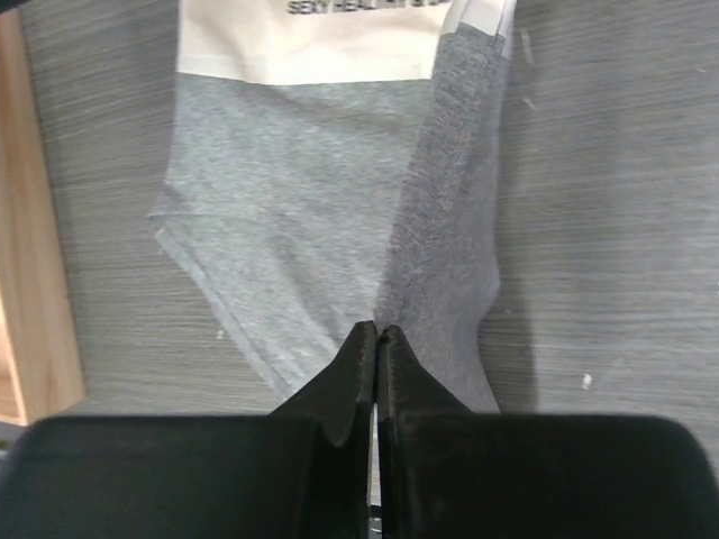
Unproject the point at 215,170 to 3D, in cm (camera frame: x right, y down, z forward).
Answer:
(-9.1, -6.3, 31.3)

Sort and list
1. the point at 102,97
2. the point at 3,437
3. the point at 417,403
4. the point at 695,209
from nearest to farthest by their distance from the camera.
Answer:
the point at 417,403
the point at 695,209
the point at 102,97
the point at 3,437

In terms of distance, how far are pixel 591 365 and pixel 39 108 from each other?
0.406 metres

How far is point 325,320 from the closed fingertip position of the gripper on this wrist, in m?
0.156

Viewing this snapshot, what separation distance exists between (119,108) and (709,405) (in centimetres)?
39.0

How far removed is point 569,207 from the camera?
0.234 meters

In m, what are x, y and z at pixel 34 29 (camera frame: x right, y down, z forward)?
(-0.225, -0.167, 0.349)

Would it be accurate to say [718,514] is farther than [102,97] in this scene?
No

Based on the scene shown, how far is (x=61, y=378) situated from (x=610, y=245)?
15.71 inches

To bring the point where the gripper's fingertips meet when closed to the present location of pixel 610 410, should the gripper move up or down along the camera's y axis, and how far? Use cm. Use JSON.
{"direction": "down", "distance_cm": 5.4}

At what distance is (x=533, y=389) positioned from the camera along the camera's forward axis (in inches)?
10.19

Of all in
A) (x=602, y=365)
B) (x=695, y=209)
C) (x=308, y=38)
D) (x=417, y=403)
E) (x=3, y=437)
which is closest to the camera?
(x=417, y=403)

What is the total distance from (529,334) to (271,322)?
0.530 feet

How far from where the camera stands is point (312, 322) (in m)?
0.307

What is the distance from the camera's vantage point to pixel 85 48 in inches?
13.16

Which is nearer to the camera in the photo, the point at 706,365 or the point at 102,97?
the point at 706,365

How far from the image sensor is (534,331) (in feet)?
0.829

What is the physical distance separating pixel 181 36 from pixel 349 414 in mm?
299

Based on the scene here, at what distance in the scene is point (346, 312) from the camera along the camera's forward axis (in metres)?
0.296

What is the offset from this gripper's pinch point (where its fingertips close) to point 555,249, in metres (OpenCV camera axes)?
(0.094, -0.030, 0.091)

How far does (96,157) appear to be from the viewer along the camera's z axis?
1.149 ft

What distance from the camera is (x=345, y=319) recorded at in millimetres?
297

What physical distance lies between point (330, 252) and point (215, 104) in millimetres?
116

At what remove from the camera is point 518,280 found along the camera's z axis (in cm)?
25.1

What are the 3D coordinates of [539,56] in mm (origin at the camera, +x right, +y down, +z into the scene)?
(86, -101, 226)

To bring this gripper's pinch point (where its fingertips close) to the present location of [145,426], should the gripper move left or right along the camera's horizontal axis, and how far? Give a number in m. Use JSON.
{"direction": "left", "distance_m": 0.020}

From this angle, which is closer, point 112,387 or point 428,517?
point 428,517
